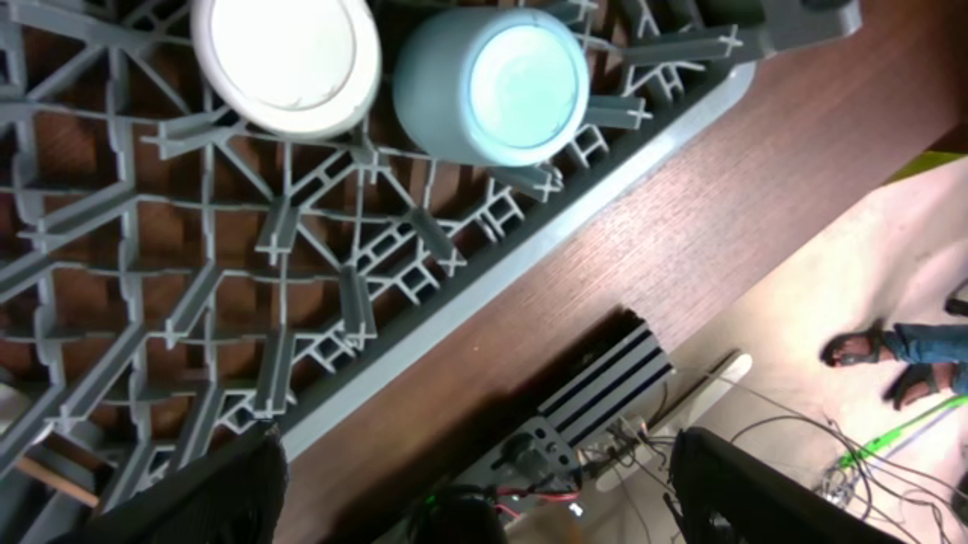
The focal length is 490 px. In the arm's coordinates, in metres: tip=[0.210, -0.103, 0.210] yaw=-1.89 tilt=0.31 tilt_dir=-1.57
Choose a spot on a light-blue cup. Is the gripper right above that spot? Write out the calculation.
Light-blue cup: at (492, 67)
Spot straight below the gripper: (379, 223)
Offset right in the image ≈ 0.036 m
Offset up in the image ≈ 0.076 m
Image right, in the arm's axes = (cos(yaw), sin(yaw)) = (cos(-1.89), sin(-1.89)) = (-0.314, -0.949)
Image up, in the arm's axes = (-sin(yaw), cos(yaw)) = (0.949, -0.314)
Move = offset right * image right + offset up * image up = 0.036 * (-0.314, -0.949) + 0.076 * (0.949, -0.314) = (0.061, -0.058) m
New position = tip + move = (0.210, -0.103) + (0.061, -0.058) = (0.271, -0.161) m
Distance to move = sqrt(0.061^2 + (-0.058)^2) = 0.084 m
Lined up (within 0.02 m)? 0.084 >= 0.02, so no
